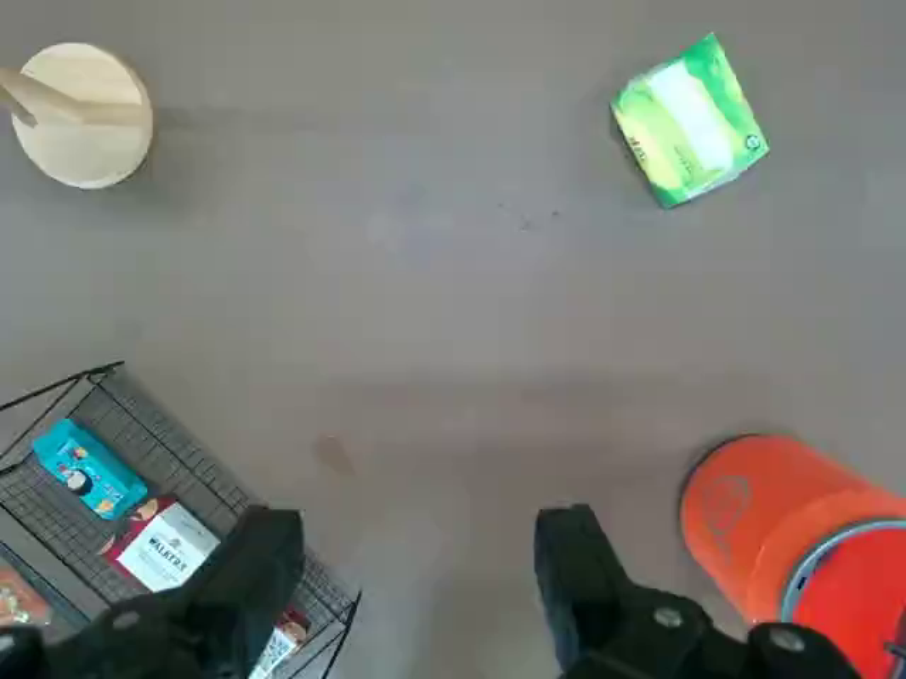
> Estimate the pack located at (688, 122)'s real width, not how big it looks in the image.
A. 13 mm
B. 118 mm
C. 57 mm
D. 27 mm
B
> Length of the straight line joining the pack located at (688, 122) and the paper roll stand located at (79, 98)?
A. 952 mm
B. 638 mm
B
> Quick one: depth of the paper roll stand located at (79, 98)?
A. 274 mm
B. 589 mm
B
